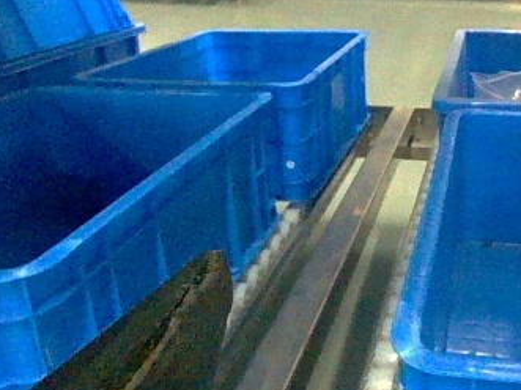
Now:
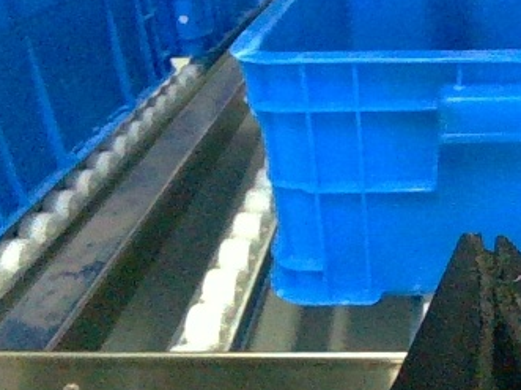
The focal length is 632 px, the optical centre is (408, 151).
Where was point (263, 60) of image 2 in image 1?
[431, 369]
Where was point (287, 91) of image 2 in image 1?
out of view
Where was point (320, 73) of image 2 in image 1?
[492, 387]
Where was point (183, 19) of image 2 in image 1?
[290, 164]
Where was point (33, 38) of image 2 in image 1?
[163, 226]
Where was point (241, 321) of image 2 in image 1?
out of view
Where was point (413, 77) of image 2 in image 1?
out of view
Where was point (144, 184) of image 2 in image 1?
[257, 389]
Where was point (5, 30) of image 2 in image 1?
[140, 227]
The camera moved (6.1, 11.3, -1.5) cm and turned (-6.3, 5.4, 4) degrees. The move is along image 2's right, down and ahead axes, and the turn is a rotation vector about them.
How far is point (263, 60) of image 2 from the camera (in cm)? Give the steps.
Same point in image 1: (431, 369)
Lens distortion: small
Without the rotation = (431, 369) rotated by (6.3, -5.4, -4) degrees = (384, 294)
Parallax in y = 294 − 60 = 234 px
Pixels from centre = 294 − 151 = 143 px
Depth = (focal length × move down − pixels from centre × move ahead) ÷ parallax = (632 × 11.3 − 143 × (-1.5)) ÷ 234 = (7141.6 − (-214.5)) ÷ 234 = 7356.1 ÷ 234 = 31.4 cm
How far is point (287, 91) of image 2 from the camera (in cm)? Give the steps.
Same point in image 1: out of view, so can't triangulate
Estimated depth ≈ 32.4 cm
